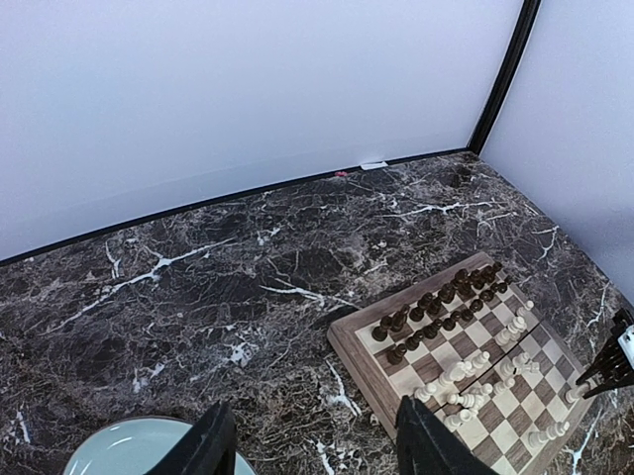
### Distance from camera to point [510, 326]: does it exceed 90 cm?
Nope

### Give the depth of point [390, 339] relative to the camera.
Close to 35.6 cm.

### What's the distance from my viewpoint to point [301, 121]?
Looks like 52.8 cm.

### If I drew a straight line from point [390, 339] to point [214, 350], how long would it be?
Close to 19.3 cm.

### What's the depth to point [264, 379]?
Somewhere near 33.2 cm.

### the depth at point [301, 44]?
About 42.9 cm from the camera.

